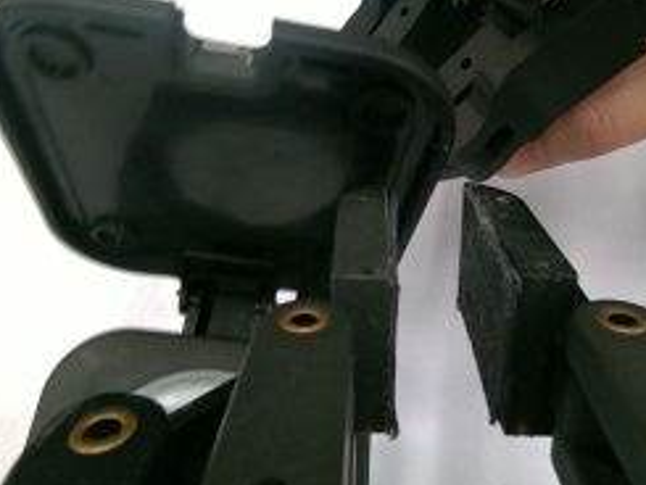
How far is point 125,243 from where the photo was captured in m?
0.106

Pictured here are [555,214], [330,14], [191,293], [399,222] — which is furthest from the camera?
[330,14]

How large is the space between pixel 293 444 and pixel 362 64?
0.045 meters

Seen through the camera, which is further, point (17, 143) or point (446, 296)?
point (446, 296)

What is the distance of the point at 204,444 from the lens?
0.065 m

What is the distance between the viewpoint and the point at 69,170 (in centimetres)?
9.0

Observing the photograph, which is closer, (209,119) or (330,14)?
(209,119)

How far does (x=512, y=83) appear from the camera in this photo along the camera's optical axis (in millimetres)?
126

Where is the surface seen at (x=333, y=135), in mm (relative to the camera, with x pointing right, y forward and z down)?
(2, 82, -15)

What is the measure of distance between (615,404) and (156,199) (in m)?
0.073

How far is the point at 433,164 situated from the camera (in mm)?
88

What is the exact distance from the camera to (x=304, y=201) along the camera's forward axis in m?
0.096

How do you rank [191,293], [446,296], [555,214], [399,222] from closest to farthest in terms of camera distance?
[399,222] < [191,293] < [446,296] < [555,214]

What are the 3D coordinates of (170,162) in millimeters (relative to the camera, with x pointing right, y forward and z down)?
(-23, 87, -12)

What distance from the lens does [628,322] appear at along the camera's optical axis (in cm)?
7.2

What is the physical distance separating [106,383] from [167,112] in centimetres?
6.2

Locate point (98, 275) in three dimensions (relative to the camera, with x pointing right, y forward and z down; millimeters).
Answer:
(-86, 229, 12)

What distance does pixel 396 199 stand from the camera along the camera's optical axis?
9.4cm

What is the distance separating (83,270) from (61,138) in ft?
0.518

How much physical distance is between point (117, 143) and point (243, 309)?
53 millimetres

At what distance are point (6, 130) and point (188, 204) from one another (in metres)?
0.028

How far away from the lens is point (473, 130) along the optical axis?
134 millimetres

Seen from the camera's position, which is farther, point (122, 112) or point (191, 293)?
point (191, 293)
